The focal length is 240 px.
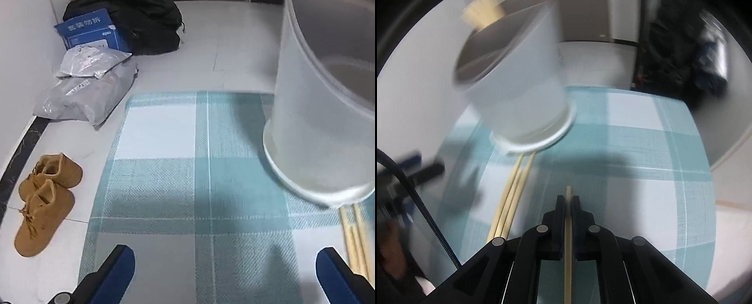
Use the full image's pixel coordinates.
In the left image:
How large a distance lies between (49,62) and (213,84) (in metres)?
0.769

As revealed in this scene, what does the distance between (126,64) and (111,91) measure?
19.7cm

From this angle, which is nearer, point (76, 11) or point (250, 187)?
point (250, 187)

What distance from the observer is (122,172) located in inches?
8.06

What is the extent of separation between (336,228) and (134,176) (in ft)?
0.561

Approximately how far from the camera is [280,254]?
0.479 ft

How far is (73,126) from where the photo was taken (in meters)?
0.921

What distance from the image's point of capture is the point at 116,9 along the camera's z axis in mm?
895

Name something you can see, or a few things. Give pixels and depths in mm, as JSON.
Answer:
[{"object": "teal checked tablecloth", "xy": [209, 193], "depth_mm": 184}, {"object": "white utensil holder", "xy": [347, 104], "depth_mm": 96}, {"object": "blue box", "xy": [88, 30], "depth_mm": 956}, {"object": "black bag", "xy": [142, 15], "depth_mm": 989}]

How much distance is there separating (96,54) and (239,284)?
1.074m

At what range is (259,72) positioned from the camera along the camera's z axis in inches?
41.05

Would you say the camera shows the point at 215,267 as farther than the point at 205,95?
No

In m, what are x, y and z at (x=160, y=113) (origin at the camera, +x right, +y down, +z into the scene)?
(-0.029, -0.041, 0.251)

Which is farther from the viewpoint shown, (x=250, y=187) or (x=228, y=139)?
(x=228, y=139)

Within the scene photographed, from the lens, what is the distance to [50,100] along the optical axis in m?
0.885

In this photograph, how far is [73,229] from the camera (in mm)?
626

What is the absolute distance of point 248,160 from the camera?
202 millimetres

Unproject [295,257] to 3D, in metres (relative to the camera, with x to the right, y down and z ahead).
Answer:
(0.075, 0.073, 0.143)
